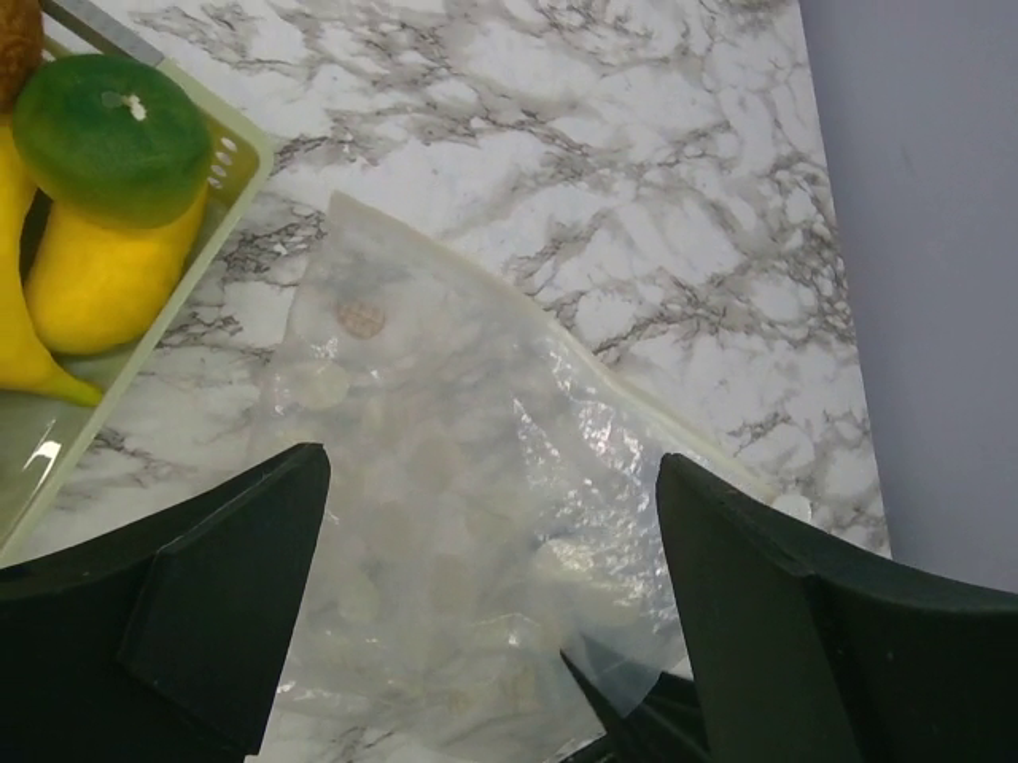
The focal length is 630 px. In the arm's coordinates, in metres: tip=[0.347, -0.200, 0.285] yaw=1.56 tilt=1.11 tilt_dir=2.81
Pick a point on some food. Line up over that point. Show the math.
Food: pixel (115, 142)
Going straight down, the gripper lands at: (259, 474)
Gap right in the picture: about -0.085 m
Gap up in the picture: about 0.133 m
Picture right, in the arm's axes = (cos(yaw), sin(yaw)) = (cos(1.56), sin(1.56)) = (0.011, 1.000)
Picture up, in the arm's axes = (-sin(yaw), cos(yaw)) = (-1.000, 0.011)
Move = gap right * picture right + gap up * picture up = -0.085 * (0.011, 1.000) + 0.133 * (-1.000, 0.011) = (-0.134, -0.084) m
Target = tip + move = (0.347, -0.200) + (-0.134, -0.084) = (0.213, -0.284) m
Length of the move = sqrt((-0.134)^2 + (-0.084)^2) = 0.158 m
Lined up to begin with (within 0.02 m)? 0.158 >= 0.02, so no
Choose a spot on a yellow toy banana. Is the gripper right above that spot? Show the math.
Yellow toy banana: pixel (29, 369)
Going straight down, the gripper lands at: (259, 474)
Gap right in the picture: about -0.112 m
Gap up in the picture: about 0.047 m
Picture right, in the arm's axes = (cos(yaw), sin(yaw)) = (cos(1.56), sin(1.56)) = (0.011, 1.000)
Picture up, in the arm's axes = (-sin(yaw), cos(yaw)) = (-1.000, 0.011)
Move = gap right * picture right + gap up * picture up = -0.112 * (0.011, 1.000) + 0.047 * (-1.000, 0.011) = (-0.048, -0.111) m
Target = tip + move = (0.347, -0.200) + (-0.048, -0.111) = (0.299, -0.311) m
Length of the move = sqrt((-0.048)^2 + (-0.111)^2) = 0.121 m
Lined up (within 0.02 m)? 0.121 >= 0.02, so no
